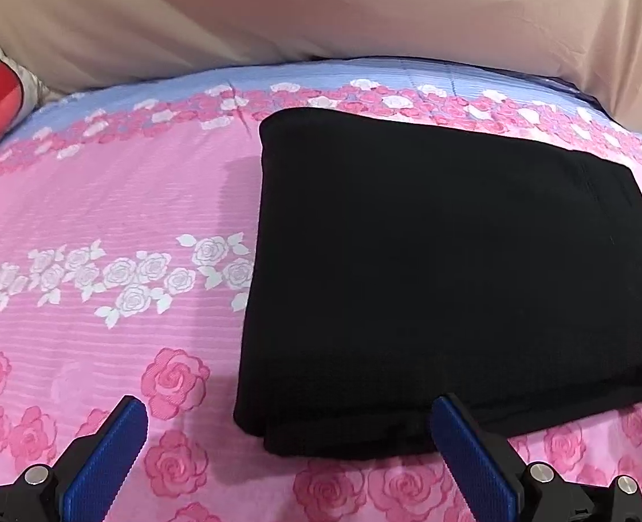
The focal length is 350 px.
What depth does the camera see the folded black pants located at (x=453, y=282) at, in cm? Close to 14.4 centimeters.
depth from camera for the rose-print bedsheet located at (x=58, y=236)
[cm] About 23.1 centimeters from the camera.
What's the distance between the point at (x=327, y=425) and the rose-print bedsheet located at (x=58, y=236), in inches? Close to 10.1 inches.
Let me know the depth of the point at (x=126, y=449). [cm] Looks like 8.2 centimeters.
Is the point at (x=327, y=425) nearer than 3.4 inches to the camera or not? no
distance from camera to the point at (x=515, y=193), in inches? Estimated at 7.2 inches.
